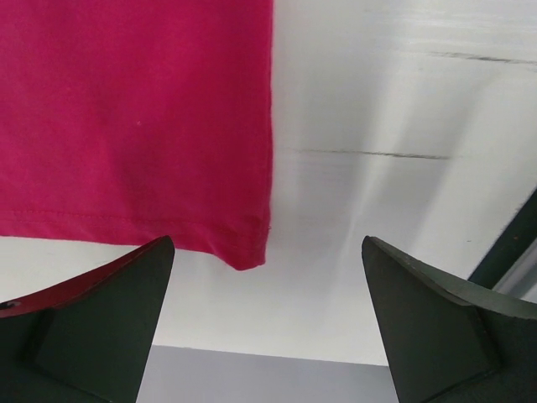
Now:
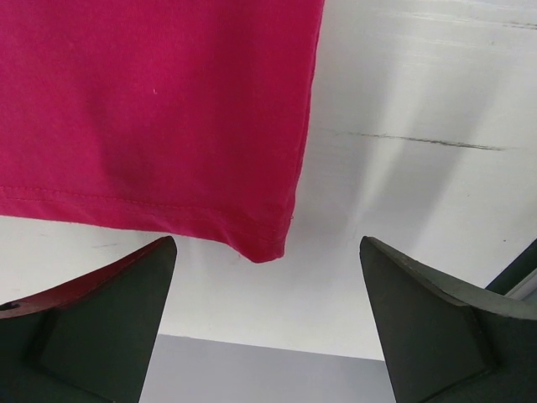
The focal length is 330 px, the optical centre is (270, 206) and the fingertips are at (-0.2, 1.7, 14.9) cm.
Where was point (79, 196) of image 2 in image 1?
[80, 217]
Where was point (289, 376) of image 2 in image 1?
[292, 385]
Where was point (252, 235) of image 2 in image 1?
[234, 245]
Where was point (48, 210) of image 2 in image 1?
[53, 230]
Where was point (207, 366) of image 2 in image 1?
[212, 377]
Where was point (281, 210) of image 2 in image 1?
[258, 221]
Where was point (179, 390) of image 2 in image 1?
[183, 401]
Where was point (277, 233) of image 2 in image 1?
[256, 242]
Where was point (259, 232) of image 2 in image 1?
[240, 242]
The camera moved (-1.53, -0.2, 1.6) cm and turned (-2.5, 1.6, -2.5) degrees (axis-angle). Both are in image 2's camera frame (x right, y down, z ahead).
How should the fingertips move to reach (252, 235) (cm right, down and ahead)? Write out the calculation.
In image 1: (234, 245)
Lens distortion: small
Corrected for the turn = (234, 245) rotated by (2.5, -1.6, 2.5) degrees = (223, 229)
Disparity in x = 223 - 252 = -29 px
Pixels from centre = 223 - 270 = -47 px
Depth = (focal length * move right - pixels from centre * move ahead) / disparity = (330 * (-1.53) - (-47) * 1.6) / (-29) = (-504.9 - (-75.2)) / (-29) = -429.7 / (-29) = 14.8 cm
Right of the camera = (x - centre x) * depth / focal length = (252 - 270) * 14.8 / 330 = -0.8 cm
Down from the camera = (y - centre y) * depth / focal length = (235 - 206) * 14.8 / 330 = 1.3 cm
Offset = (right, down, depth) - fingertips = (-0.8, 1.3, 14.8) - (-0.2, 1.7, 14.9) = (-0.6, -0.4, -0.1) cm
Between the fingers? yes
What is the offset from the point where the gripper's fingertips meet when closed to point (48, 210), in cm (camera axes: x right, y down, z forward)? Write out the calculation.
In image 1: (53, 230)
Lens distortion: small
Corrected for the turn = (53, 230) rotated by (2.5, -1.6, 2.5) degrees = (39, 206)
Disparity in x = 39 - 48 = -9 px, too small to triangulate
Depth by eye ~ 16.2 cm
Right of the camera ~ -11.1 cm
Down from the camera ~ 0.2 cm
Offset = (right, down, depth) - fingertips = (-11.1, 0.2, 16.2) - (-0.2, 1.7, 14.9) = (-10.9, -1.5, 1.3) cm
Between the fingers? no
